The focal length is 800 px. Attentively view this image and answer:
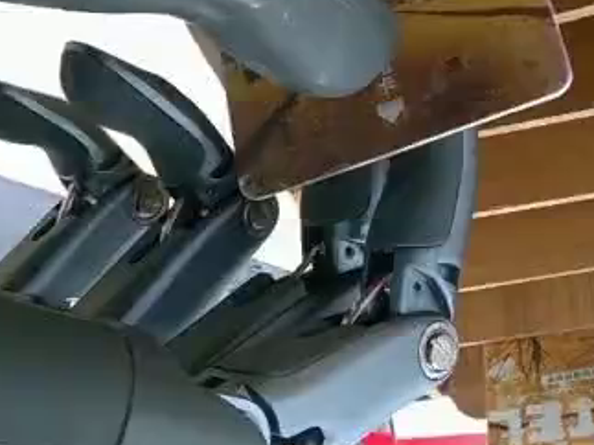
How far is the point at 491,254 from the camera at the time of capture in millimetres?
207

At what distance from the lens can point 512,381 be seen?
21.6 cm

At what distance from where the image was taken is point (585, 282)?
0.21m

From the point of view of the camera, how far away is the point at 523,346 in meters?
0.22

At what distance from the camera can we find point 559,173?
0.18 m
